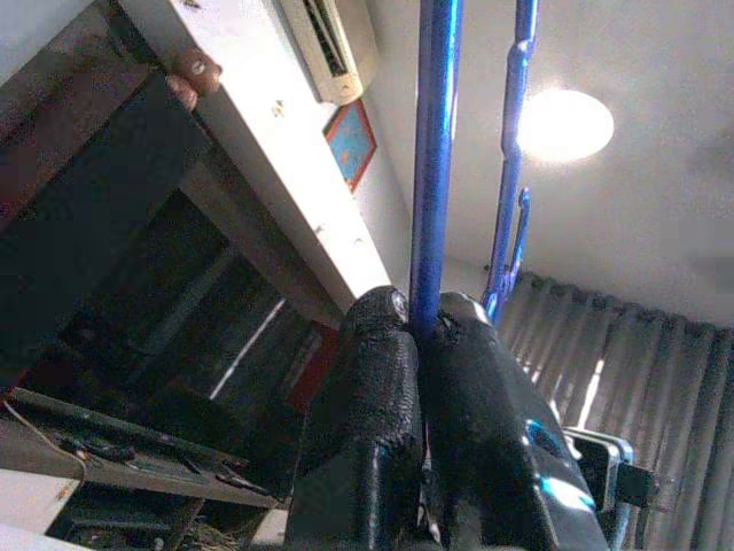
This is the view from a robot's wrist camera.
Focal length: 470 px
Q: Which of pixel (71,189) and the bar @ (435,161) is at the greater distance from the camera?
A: pixel (71,189)
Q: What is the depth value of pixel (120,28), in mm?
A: around 1154 mm
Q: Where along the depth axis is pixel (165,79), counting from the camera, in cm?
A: around 99.6 cm
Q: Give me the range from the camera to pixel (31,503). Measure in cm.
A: around 97.8 cm
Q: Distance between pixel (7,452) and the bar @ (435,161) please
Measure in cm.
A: around 118.7 cm
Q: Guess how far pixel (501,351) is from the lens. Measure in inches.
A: around 2.9 in
